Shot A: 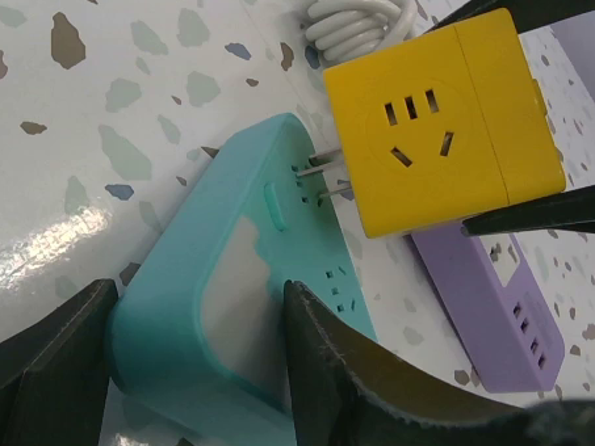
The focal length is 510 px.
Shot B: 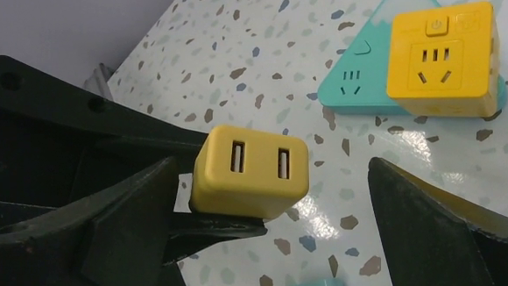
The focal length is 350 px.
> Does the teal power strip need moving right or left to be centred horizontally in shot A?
Right
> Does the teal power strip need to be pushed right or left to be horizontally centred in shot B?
Left
